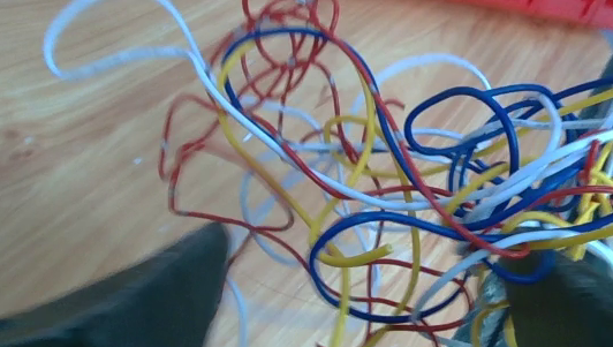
So how much further back is pixel (466,58) than pixel (188,225), then in centimetres? Spell it out. Answer: Nineteen centimetres.
Pixel (466,58) from pixel (188,225), distance in centimetres? Spell it out. Answer: Thirty-three centimetres.
How far does pixel (110,125) lie from the point of view of this shot in centimetres? Spell it out. Answer: Twenty-eight centimetres.
Pixel (25,198) is less than 50 centimetres from camera, true? Answer: Yes.
How far off is pixel (296,191) from whoever took this picture in centimetres? Spell it out. Answer: Thirty-three centimetres.
